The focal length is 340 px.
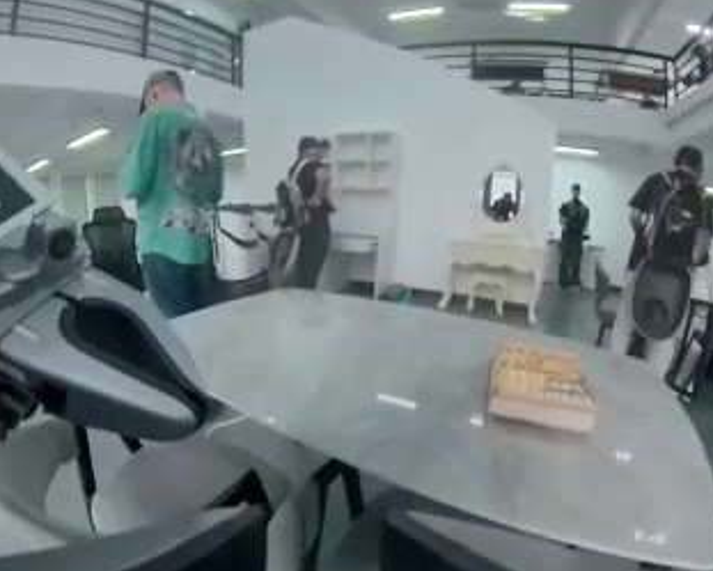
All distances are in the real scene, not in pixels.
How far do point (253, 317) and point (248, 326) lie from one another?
2.84 inches

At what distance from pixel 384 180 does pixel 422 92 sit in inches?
41.55

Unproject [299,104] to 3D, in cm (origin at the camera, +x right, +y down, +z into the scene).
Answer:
(-67.9, -228.0, 410.7)

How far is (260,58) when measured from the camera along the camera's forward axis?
13.619 feet

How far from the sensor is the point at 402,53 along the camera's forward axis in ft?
11.745

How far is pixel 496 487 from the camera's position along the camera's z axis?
0.349 m

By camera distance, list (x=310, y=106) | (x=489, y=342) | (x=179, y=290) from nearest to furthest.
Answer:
(x=489, y=342), (x=179, y=290), (x=310, y=106)

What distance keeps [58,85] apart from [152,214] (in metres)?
2.532

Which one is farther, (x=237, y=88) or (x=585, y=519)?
(x=237, y=88)

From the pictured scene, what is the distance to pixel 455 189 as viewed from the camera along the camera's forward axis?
3.754m

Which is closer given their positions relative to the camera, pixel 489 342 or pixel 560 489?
pixel 560 489

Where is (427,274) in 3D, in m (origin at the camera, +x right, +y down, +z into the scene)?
(0.834, -0.142, 4.040)

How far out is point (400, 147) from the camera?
3844 mm

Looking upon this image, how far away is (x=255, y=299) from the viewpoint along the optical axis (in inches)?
43.91

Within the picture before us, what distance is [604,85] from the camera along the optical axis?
4092 mm

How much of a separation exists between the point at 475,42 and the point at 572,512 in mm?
5975

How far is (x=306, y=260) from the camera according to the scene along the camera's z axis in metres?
3.738

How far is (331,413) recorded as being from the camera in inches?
19.30

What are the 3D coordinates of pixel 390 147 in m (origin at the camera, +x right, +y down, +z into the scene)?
(0.399, -1.571, 3.875)

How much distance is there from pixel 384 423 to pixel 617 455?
0.350 metres

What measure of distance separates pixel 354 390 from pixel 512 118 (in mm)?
3823

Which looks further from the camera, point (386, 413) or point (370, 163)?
point (370, 163)

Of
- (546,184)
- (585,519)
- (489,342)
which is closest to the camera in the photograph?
(585,519)
